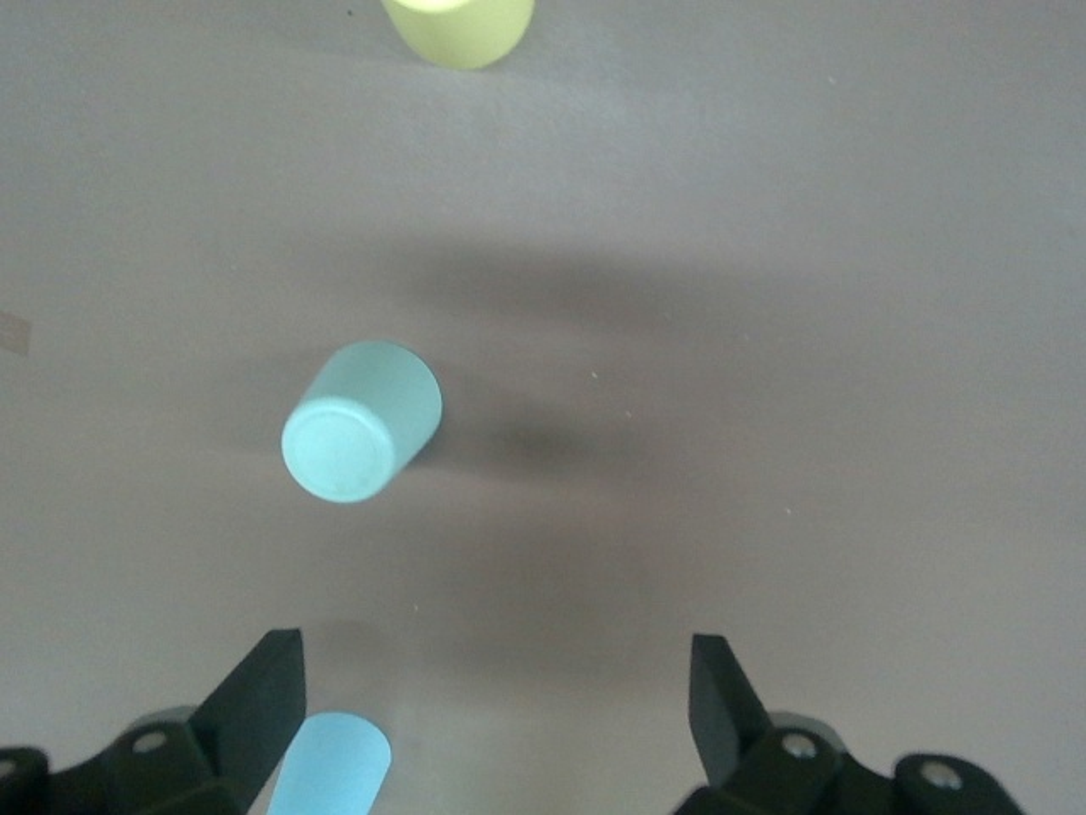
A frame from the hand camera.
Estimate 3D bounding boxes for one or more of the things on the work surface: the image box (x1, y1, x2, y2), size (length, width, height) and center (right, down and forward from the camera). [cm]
1. light blue cup: [282, 341, 443, 503], [6.4, 6.3, 8.4], [-9.6, 0.1, 35.6] cm

